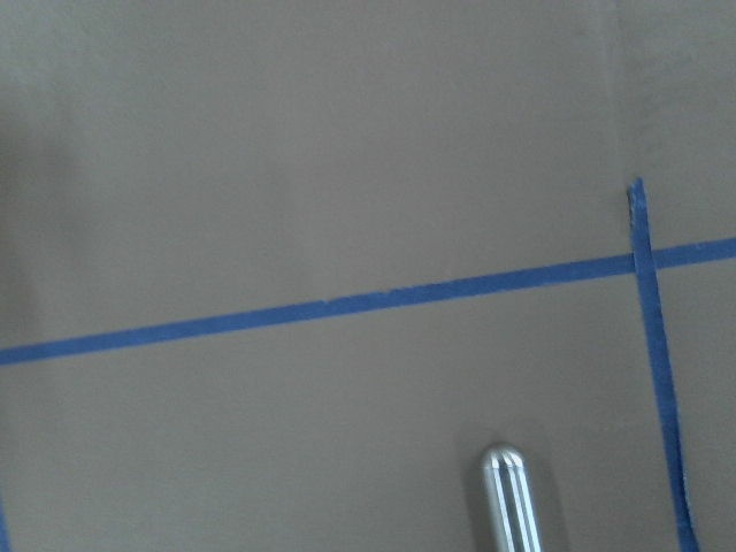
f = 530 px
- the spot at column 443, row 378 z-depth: 287 mm.
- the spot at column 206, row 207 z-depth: 302 mm.
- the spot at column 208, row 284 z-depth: 305 mm.
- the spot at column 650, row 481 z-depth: 274 mm.
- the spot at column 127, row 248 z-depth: 311 mm.
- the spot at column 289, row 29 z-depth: 290 mm.
